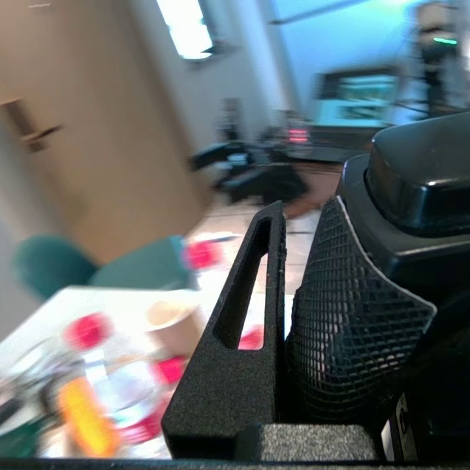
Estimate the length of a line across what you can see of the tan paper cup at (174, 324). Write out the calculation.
Physical size ~ 7.4 cm
Opposite edges: (171, 353), (177, 301)
Apparent size = sqrt((177 - 171)**2 + (353 - 301)**2) = 52 px
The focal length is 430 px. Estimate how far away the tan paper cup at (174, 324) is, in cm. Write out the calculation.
Distance = focal length * physical size / apparent size = 430 * 7.4 / 52 = 61.2 cm
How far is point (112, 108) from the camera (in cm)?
259.2
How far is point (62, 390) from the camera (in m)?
0.611
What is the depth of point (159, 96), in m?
2.961
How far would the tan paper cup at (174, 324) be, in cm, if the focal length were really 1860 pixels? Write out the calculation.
Distance = focal length * physical size / apparent size = 1860 * 7.4 / 52 = 264.7 cm
